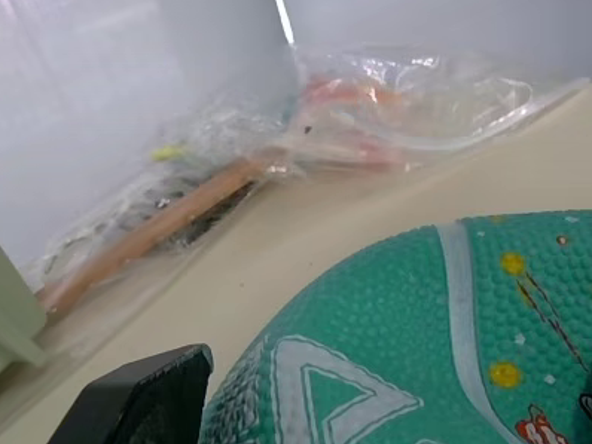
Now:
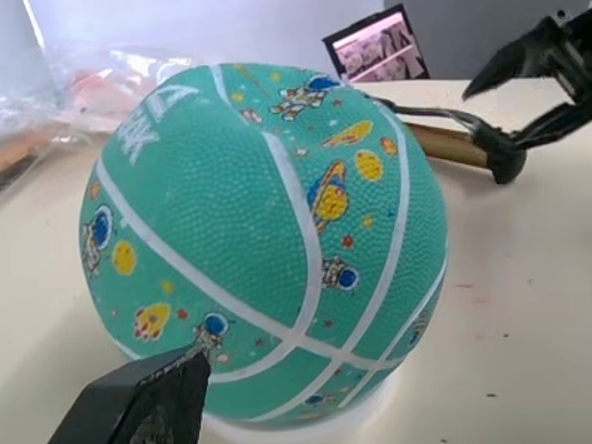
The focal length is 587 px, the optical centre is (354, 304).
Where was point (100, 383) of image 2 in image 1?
on the gripper
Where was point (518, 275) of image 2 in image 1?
out of view
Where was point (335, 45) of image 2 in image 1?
out of view
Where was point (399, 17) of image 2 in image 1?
out of view
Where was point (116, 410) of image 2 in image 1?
on the gripper
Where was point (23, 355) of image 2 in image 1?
out of view
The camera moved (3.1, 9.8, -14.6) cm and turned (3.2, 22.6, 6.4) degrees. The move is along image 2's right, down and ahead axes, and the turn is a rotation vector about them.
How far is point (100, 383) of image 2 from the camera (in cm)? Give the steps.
Match in image 1: it moves with the camera, so can't triangulate
Depth ≈ 7.5 cm
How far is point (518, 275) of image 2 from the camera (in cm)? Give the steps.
Match in image 1: out of view, so can't triangulate
Depth ≈ 37.9 cm
